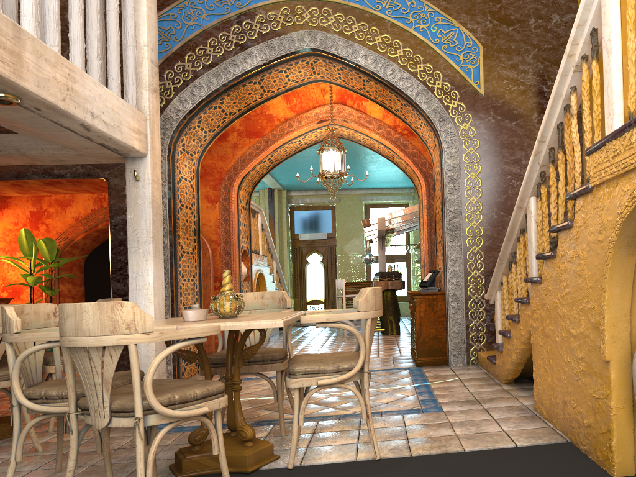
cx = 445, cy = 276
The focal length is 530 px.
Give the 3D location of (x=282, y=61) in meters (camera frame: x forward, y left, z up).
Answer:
(7.19, 2.26, 2.92)

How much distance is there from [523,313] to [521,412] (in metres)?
0.90

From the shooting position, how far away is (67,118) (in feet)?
12.2

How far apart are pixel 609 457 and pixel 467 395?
2383 millimetres

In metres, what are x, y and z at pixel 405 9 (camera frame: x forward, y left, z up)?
(7.30, 0.62, 3.68)

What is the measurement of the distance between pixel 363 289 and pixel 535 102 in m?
4.65

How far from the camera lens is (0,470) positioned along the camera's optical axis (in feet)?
12.3

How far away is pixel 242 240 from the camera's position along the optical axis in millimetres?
10477

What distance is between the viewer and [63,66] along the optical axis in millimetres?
3593

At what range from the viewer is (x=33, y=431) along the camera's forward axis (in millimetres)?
4166

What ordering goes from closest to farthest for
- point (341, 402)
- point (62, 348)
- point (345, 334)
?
point (62, 348) → point (341, 402) → point (345, 334)

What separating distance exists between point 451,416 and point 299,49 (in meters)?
5.39

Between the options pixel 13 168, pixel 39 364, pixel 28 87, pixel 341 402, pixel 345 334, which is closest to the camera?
pixel 28 87

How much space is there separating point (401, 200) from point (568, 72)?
14.8 meters

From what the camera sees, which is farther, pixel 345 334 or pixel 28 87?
pixel 345 334

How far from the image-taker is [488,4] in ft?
24.5

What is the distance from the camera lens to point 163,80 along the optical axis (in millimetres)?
6923

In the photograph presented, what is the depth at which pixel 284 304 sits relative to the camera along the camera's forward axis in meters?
4.79

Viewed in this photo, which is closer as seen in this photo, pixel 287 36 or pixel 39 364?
pixel 39 364

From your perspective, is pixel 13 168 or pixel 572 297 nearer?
pixel 572 297

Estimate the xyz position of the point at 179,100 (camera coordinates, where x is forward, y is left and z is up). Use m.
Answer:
(6.87, 3.49, 2.28)

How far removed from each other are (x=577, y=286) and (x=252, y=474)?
8.10 ft

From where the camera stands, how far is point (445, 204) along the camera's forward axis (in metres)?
7.27
